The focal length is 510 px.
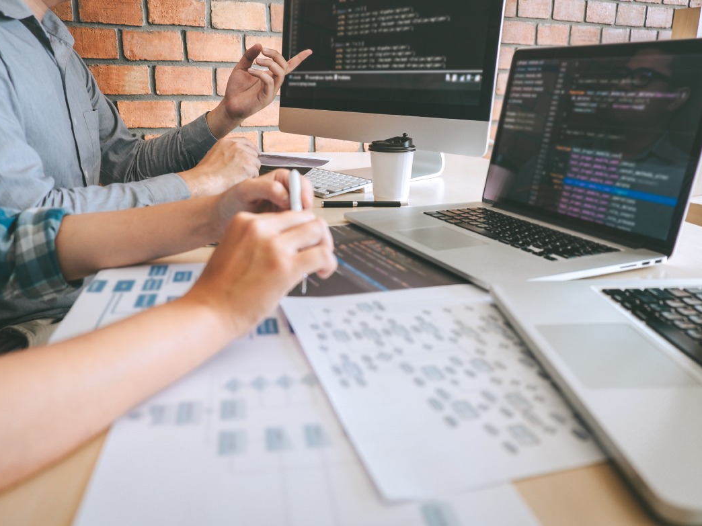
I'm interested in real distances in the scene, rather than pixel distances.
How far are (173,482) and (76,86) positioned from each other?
1.07m

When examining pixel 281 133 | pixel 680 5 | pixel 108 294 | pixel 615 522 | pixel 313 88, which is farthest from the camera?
pixel 680 5

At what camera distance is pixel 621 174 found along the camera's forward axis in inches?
26.1

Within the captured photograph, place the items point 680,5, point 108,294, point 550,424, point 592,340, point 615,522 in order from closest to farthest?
point 615,522 → point 550,424 → point 592,340 → point 108,294 → point 680,5

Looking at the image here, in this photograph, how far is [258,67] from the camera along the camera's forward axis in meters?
1.77

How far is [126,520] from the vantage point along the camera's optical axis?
250 millimetres

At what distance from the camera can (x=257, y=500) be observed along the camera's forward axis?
0.86 feet

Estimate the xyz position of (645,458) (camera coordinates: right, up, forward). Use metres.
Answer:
(0.16, -0.11, 0.27)

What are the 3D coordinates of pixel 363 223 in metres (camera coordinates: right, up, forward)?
(0.02, 0.06, 0.75)

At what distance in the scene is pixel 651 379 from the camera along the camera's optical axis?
0.34m

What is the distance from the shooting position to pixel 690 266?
0.65m

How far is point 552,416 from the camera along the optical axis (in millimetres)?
330

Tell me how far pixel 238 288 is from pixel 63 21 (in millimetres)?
1470

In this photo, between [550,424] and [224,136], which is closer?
[550,424]

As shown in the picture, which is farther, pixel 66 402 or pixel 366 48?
pixel 366 48

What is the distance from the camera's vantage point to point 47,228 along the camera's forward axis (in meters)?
0.59

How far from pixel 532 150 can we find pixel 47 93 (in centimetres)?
84

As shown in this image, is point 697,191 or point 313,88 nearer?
point 697,191

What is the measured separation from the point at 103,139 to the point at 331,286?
1.00 metres

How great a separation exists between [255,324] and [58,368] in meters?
0.14

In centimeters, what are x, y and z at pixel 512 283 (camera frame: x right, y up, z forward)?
(16, -2, 50)

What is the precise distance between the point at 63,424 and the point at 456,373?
26 cm

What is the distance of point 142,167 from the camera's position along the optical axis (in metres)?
1.27
